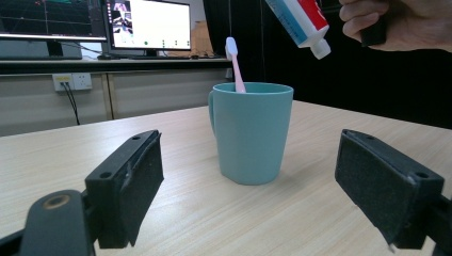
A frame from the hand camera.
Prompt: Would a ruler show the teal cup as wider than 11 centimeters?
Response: No.

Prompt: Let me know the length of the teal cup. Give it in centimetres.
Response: 12.5 centimeters.

